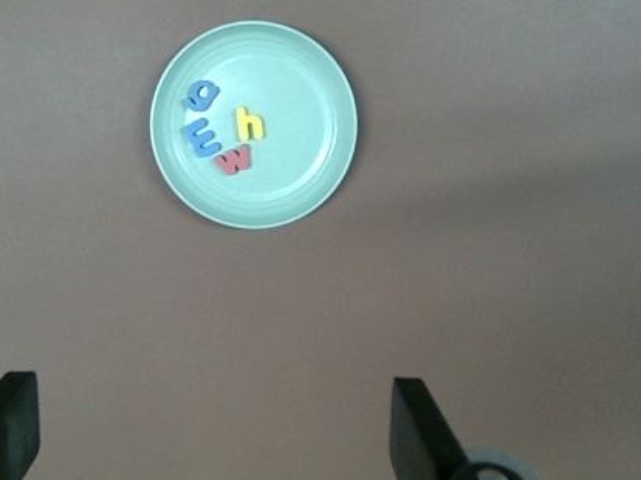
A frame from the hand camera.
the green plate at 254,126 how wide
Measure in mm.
200 mm
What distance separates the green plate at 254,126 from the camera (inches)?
23.4 in
